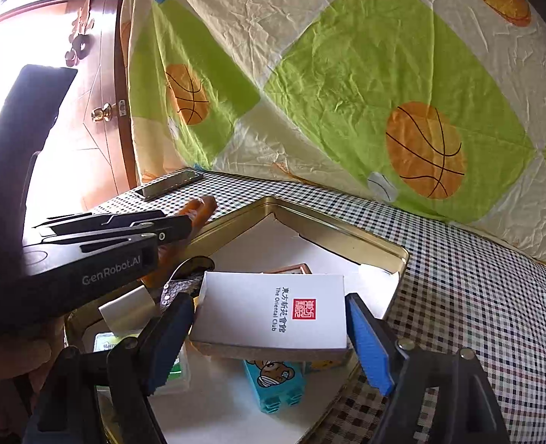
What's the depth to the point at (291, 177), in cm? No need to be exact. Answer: 49 centimetres
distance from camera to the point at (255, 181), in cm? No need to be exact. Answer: 51 centimetres
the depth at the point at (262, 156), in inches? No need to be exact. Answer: 19 inches
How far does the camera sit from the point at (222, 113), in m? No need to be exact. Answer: 0.47 metres
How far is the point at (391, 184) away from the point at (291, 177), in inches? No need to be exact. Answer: 8 inches
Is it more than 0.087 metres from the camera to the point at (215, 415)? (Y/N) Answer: Y
